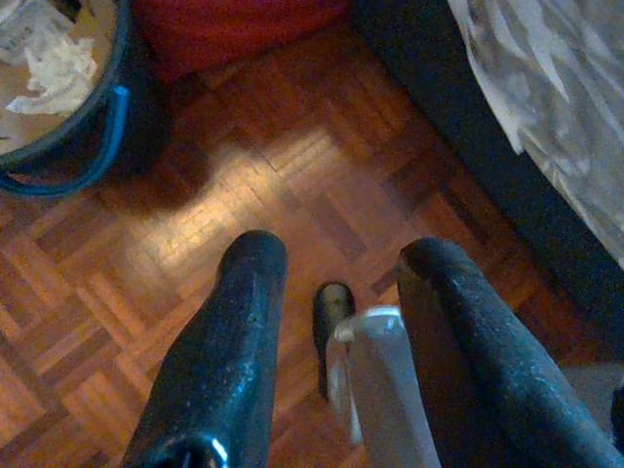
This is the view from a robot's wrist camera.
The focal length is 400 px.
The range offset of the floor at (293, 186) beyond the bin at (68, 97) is 9.4in.
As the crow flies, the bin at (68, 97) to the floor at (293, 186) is 13.5in.
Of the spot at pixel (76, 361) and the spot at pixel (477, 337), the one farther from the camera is the spot at pixel (76, 361).
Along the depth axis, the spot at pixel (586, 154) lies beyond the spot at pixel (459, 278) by 14.3in.
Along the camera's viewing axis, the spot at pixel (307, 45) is 26.1in out.
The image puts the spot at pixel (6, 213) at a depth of 25.7in.
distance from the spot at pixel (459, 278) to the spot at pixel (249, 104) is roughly 25.4in
